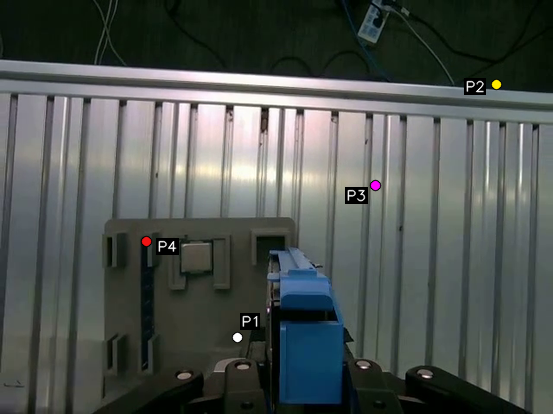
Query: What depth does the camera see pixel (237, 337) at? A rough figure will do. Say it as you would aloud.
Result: thirty-seven centimetres
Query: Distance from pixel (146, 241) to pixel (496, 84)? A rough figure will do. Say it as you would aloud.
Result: one hundred forty-three centimetres
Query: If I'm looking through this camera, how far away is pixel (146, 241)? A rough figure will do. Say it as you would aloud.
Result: thirty-six centimetres
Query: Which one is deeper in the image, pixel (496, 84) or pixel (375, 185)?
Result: pixel (496, 84)
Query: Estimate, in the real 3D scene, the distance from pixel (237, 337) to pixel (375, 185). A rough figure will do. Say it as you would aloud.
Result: twenty-three centimetres
